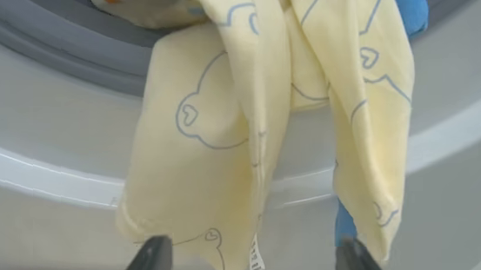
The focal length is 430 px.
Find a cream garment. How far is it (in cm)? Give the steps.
Location: (292, 42)
Opposite edges: (143, 110), (412, 64)
Apparent size = √((412 - 143)² + (110 - 64)²) = 273 px
True size ≈ 12.7 cm
Distance = focal length × true size / apparent size = 430 × 12.7 / 273 = 20.0 cm
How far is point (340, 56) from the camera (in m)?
0.190
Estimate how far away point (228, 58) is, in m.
0.168
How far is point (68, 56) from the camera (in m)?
0.208
